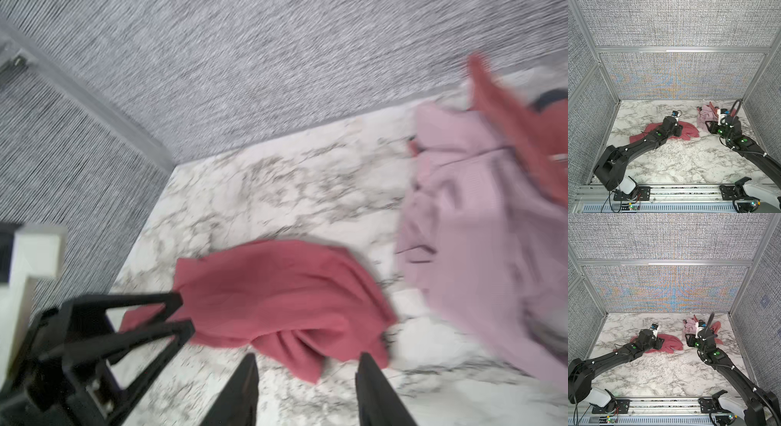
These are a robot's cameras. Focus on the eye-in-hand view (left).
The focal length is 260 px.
Q1. Is 10 cm more than the distance from the fingertips to the cloth at (282, 294)? True or false?
A1. false

